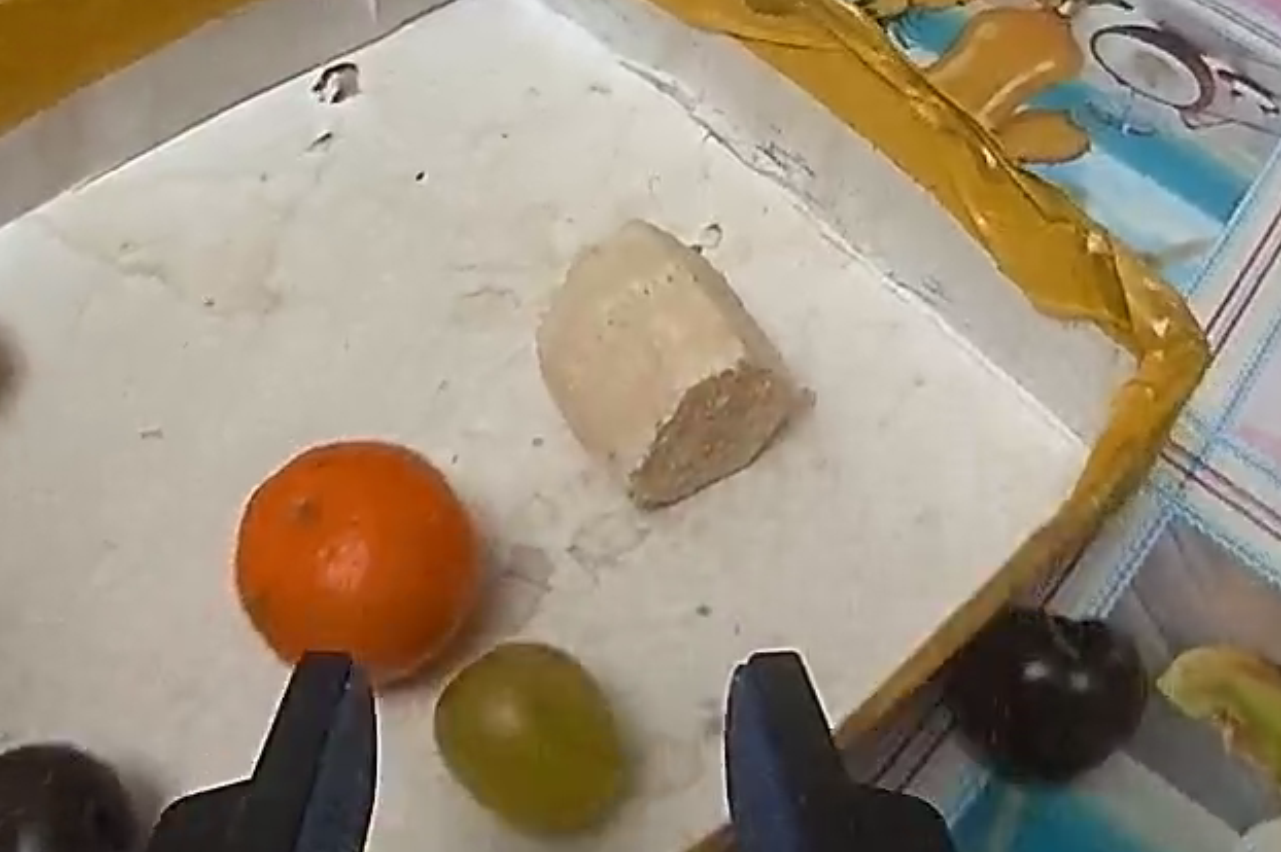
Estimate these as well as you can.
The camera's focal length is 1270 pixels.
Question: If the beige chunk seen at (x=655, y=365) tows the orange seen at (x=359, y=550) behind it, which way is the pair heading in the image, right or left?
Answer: right

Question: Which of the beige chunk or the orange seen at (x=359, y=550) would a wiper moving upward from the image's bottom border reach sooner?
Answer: the orange

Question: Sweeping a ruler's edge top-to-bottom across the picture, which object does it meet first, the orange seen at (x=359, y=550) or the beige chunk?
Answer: the beige chunk

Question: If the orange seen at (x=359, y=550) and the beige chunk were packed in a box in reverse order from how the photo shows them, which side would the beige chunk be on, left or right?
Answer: left

